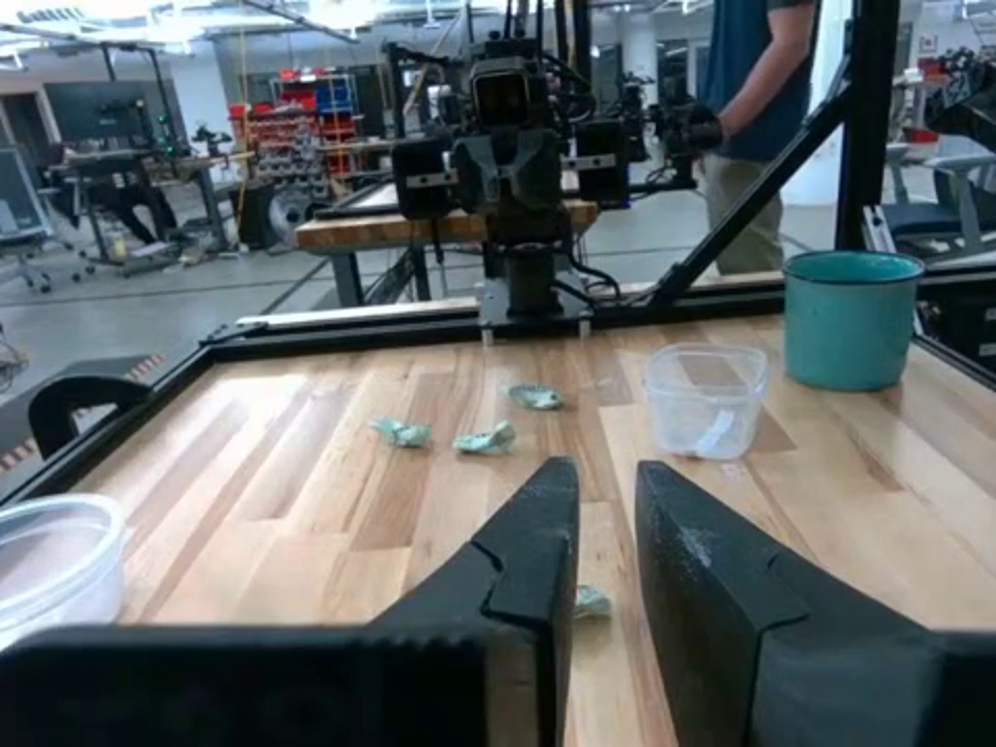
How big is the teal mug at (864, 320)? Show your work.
True size ≈ 9.6 cm
Edge pixels: (787, 320), (911, 320)
Size in the image = 911 - 787 = 124 px
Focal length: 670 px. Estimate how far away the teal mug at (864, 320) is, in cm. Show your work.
Depth = focal length · true size / size in the image = 670 · 9.6 / 124 = 51.9 cm
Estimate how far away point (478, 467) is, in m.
0.490
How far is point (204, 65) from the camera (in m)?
4.180
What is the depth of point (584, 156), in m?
0.559
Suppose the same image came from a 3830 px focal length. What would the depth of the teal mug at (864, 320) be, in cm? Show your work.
Depth = focal length · true size / size in the image = 3830 · 9.6 / 124 = 296.5 cm
